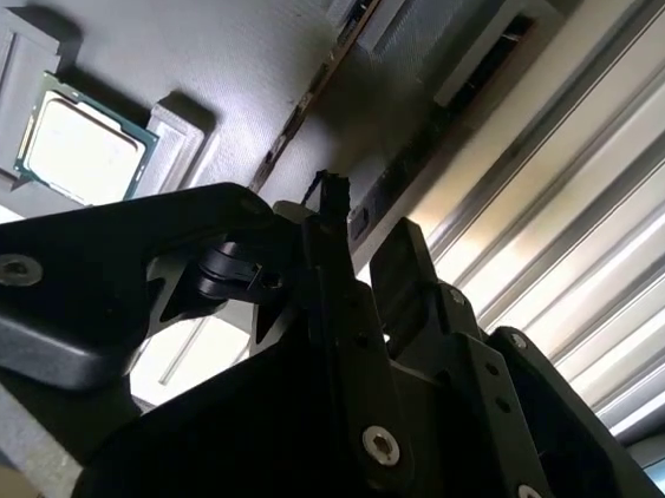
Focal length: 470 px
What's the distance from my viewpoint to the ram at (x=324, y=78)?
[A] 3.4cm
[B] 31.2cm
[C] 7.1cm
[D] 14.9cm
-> D
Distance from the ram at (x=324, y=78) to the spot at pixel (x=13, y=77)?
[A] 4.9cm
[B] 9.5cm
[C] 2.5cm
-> B
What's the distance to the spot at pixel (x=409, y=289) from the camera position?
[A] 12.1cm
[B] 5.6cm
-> A
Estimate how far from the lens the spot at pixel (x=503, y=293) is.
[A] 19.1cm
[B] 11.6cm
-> A
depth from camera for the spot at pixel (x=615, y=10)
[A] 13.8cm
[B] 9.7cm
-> A
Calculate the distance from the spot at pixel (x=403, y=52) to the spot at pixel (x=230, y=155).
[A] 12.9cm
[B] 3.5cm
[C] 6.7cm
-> C
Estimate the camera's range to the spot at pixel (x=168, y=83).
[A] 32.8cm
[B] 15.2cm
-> B
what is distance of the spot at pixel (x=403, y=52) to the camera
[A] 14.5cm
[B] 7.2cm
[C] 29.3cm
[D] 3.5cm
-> A
